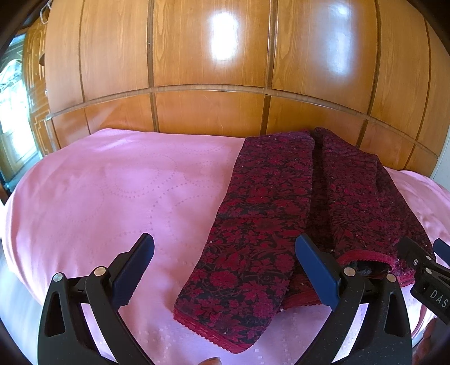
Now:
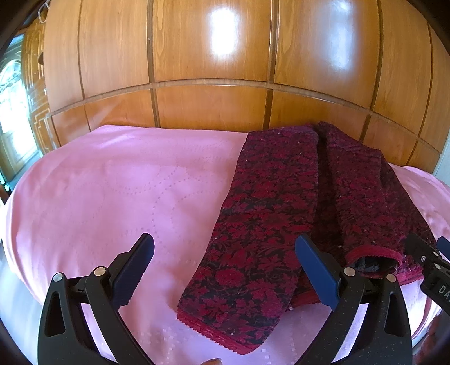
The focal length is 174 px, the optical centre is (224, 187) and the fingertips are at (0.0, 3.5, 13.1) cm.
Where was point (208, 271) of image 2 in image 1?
[203, 273]
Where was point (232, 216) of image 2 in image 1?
[227, 220]
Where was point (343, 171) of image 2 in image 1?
[338, 177]
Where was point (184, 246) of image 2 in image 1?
[180, 248]
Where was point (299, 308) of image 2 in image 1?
[291, 309]
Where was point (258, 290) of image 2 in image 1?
[250, 292]
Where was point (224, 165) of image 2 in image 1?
[221, 170]
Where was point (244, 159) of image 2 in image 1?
[240, 165]
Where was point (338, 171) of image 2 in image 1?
[332, 177]
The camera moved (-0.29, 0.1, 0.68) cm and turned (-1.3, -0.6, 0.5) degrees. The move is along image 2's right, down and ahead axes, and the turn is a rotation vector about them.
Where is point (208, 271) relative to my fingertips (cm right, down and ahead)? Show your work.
In image 1: (203, 273)
Lens distortion: small
Corrected for the turn = (203, 273) rotated by (1.3, 0.6, -0.5) degrees = (206, 268)
Disparity in y = 268 − 271 = -3 px, too small to triangulate
Depth by eye ≈ 15.8 cm
Right of the camera ≈ -1.6 cm
Down from the camera ≈ 8.4 cm
From the fingertips = (right, down, depth) − fingertips = (-1.6, 8.4, 15.8) − (0.0, 3.5, 13.1) = (-1.6, 4.9, 2.7) cm
Would closing now pinch that exact spot? no
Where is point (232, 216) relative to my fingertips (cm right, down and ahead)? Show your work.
In image 1: (227, 220)
Lens distortion: small
Corrected for the turn = (227, 220) rotated by (1.3, 0.6, -0.5) degrees = (229, 216)
Disparity in x = 229 − 232 = -3 px, too small to triangulate
Depth by eye ≈ 21.2 cm
Right of the camera = (x − centre x) × depth / focal length = (232 − 224) × 21.2 / 174 = 1.0 cm
Down from the camera = (y − centre y) × depth / focal length = (216 − 187) × 21.2 / 174 = 3.5 cm
From the fingertips = (right, down, depth) − fingertips = (1.0, 3.5, 21.2) − (0.0, 3.5, 13.1) = (1.0, 0.0, 8.1) cm
Would closing now pinch that exact spot? no
